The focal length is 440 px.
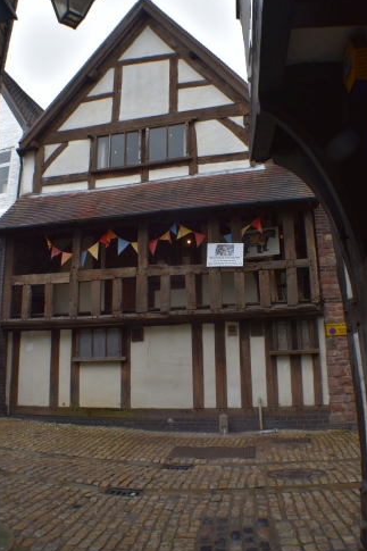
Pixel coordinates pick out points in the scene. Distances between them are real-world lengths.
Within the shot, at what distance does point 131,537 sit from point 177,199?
23.2ft

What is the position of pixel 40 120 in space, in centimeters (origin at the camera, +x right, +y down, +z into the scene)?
(-379, -409, 1148)

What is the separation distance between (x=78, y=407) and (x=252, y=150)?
8246mm

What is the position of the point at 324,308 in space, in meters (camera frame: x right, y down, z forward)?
(2.90, 0.67, 9.00)

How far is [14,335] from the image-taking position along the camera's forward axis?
10.8 metres

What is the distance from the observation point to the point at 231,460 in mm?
6652

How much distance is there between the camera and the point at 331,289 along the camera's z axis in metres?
8.97

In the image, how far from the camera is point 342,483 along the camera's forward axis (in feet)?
16.7

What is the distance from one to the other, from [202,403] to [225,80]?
751 cm

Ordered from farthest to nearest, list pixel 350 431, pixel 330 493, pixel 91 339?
pixel 91 339, pixel 350 431, pixel 330 493

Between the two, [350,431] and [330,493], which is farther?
[350,431]

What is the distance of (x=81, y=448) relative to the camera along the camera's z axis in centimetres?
773

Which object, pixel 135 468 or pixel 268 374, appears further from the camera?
pixel 268 374

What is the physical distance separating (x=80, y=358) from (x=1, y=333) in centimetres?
213

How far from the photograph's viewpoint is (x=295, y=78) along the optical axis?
9.46 ft

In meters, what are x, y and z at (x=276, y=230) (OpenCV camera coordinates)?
(2.05, -1.01, 9.59)

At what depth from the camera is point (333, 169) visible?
9.24ft

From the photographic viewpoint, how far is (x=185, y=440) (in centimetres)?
845

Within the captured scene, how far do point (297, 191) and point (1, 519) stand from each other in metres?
7.58

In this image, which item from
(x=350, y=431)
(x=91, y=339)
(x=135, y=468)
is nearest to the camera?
(x=135, y=468)

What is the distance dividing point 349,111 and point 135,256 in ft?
27.7

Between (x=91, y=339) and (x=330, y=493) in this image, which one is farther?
(x=91, y=339)

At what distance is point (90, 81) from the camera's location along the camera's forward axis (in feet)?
37.8
